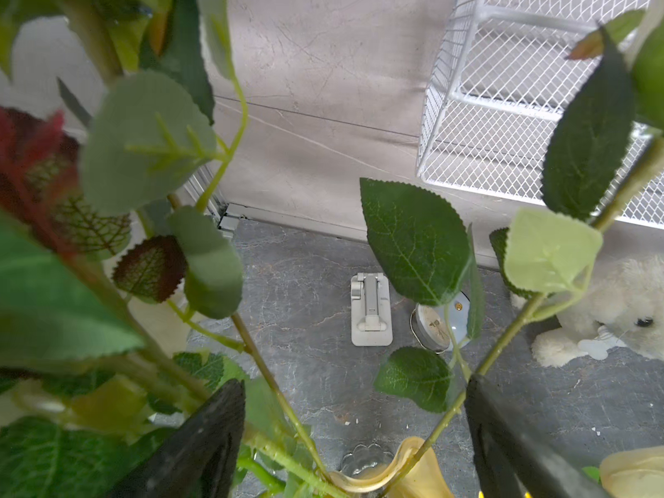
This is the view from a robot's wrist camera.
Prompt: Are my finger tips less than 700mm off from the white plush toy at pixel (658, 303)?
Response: Yes

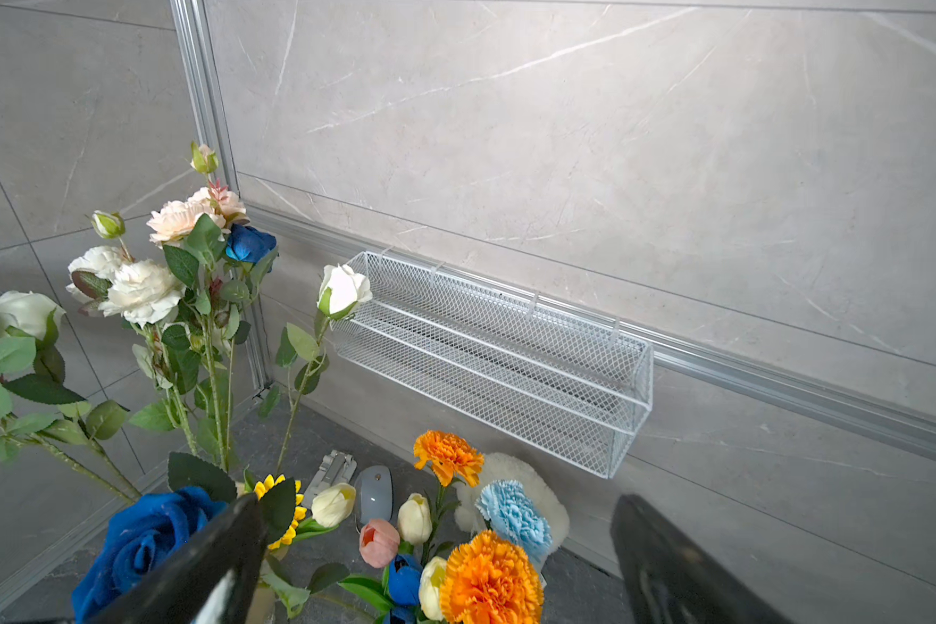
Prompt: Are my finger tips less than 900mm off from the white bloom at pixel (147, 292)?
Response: Yes

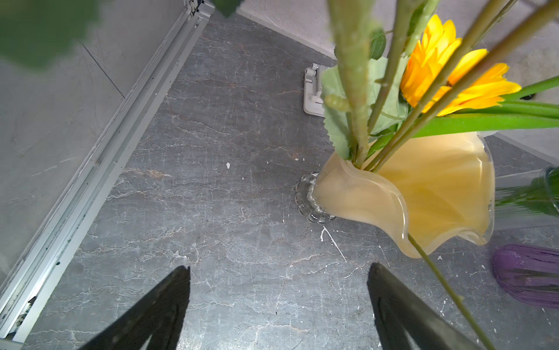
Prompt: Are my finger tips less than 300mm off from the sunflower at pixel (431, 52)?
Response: Yes

